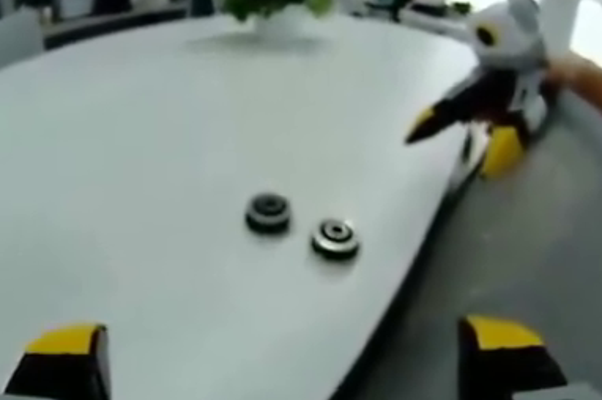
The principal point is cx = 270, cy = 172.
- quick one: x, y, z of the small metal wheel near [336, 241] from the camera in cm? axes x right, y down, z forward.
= [5.0, 5.8, 27.5]
